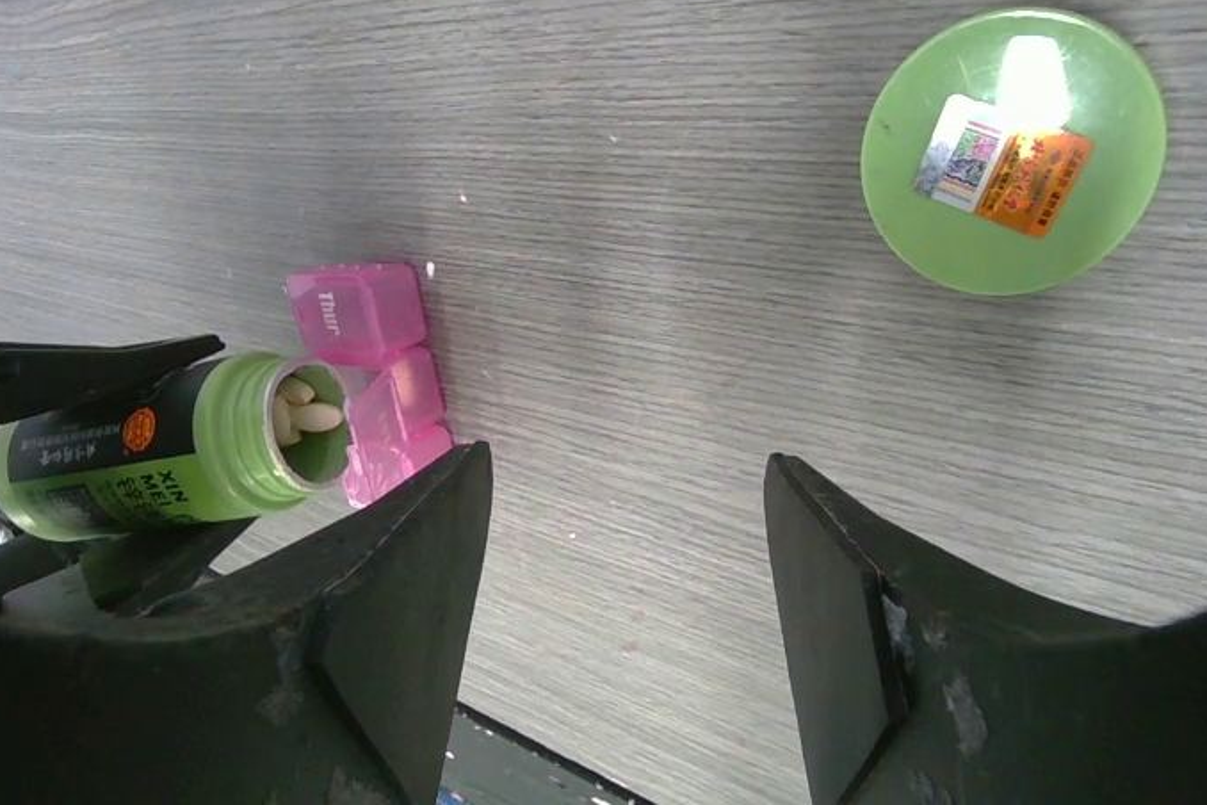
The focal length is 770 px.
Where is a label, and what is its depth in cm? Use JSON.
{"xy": [1001, 171], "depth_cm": 13.4}
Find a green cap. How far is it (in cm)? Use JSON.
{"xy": [1017, 120], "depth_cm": 13.0}
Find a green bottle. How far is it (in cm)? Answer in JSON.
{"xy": [152, 458], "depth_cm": 21.5}
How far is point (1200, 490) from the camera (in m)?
0.15
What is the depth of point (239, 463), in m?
0.21
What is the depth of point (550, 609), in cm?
27.2
